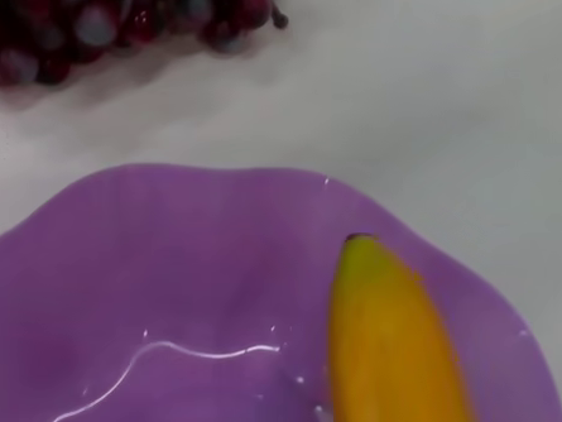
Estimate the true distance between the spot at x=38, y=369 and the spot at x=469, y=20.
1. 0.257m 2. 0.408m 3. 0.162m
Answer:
1. 0.257m
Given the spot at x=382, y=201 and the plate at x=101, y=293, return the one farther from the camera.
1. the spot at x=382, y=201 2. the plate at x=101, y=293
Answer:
1. the spot at x=382, y=201
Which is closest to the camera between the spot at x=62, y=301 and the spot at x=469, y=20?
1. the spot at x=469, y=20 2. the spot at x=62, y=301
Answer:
2. the spot at x=62, y=301
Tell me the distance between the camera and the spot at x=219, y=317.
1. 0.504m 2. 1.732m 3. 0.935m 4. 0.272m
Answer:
4. 0.272m
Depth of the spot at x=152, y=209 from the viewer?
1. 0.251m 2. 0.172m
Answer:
1. 0.251m
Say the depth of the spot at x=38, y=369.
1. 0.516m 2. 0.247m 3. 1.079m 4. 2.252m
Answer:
2. 0.247m
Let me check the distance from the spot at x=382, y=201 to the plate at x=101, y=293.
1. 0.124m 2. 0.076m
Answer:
1. 0.124m
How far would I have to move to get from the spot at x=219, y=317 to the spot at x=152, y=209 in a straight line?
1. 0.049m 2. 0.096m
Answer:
1. 0.049m
